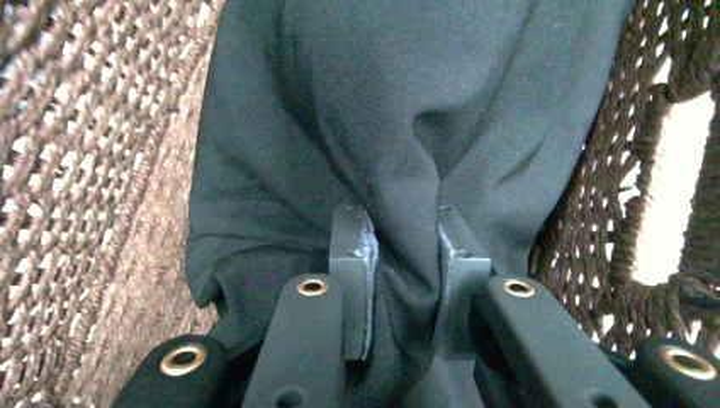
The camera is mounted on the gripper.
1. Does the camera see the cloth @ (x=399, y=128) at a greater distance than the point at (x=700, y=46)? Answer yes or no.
No
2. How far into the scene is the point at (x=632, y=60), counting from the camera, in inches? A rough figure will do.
7 in
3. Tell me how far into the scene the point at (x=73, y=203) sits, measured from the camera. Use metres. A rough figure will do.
0.18 m
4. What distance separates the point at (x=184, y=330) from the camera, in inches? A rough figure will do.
8 in
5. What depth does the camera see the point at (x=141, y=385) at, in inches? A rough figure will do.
2 in
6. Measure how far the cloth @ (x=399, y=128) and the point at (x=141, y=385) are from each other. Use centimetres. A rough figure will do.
6 cm
